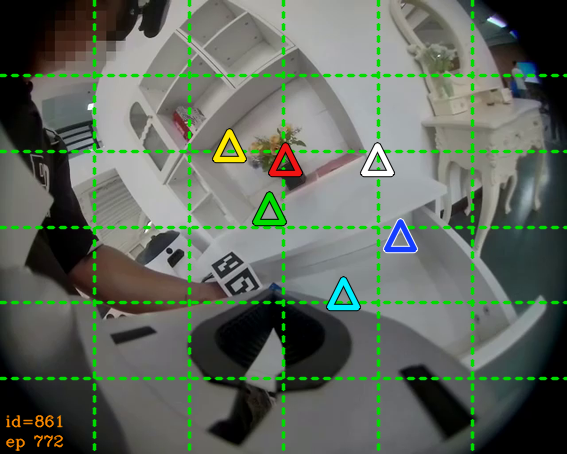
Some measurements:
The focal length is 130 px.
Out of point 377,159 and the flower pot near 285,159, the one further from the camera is the flower pot near 285,159.
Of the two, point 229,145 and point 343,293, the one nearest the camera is point 343,293.
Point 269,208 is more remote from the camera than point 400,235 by 0.423 m.
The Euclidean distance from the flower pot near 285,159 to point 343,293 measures 0.523 m.
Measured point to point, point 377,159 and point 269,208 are 0.520 m apart.
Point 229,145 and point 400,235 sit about 0.925 m from each other.
